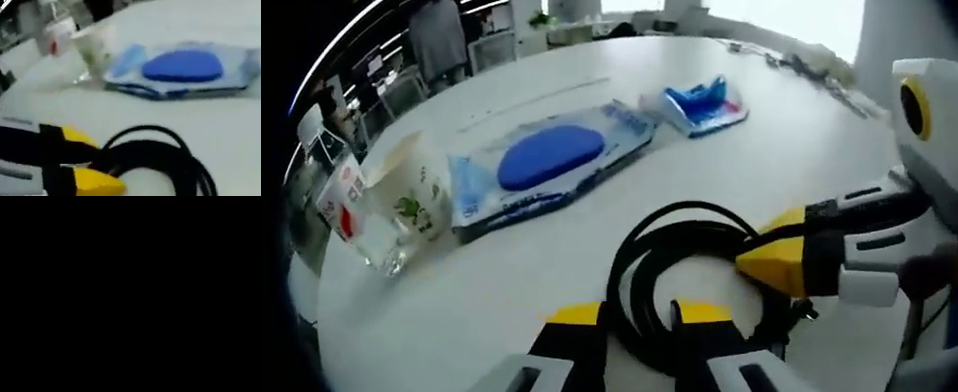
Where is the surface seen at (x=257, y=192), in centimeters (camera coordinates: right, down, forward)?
(8.4, 6.5, 10.1)

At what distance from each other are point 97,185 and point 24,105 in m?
0.33

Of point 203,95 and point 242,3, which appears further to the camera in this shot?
point 242,3

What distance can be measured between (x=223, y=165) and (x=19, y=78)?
25.86 inches

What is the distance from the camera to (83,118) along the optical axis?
0.815ft

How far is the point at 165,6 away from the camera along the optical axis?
72.2 cm

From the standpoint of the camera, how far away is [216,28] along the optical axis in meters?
0.37

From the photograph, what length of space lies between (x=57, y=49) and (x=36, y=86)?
0.562 ft

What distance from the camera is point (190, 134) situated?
0.17 m

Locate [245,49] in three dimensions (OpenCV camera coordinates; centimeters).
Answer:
(15.8, -7.4, 23.7)

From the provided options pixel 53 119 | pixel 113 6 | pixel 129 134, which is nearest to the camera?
pixel 129 134

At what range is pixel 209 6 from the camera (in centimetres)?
57.9

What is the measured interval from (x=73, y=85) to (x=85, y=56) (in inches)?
2.84

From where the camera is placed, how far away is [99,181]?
0.401 ft

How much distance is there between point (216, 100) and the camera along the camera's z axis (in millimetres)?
190

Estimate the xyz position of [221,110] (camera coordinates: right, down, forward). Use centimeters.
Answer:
(9.0, 1.1, 17.7)

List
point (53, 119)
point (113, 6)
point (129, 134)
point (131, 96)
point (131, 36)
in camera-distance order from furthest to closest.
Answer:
point (113, 6), point (131, 36), point (53, 119), point (131, 96), point (129, 134)

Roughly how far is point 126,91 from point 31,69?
19.50 inches

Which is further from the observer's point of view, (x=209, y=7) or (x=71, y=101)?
(x=209, y=7)

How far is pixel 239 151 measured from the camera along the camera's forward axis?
133mm

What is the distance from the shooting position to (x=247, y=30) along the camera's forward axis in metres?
0.32

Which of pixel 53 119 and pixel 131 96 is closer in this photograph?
pixel 131 96

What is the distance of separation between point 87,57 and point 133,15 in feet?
1.70
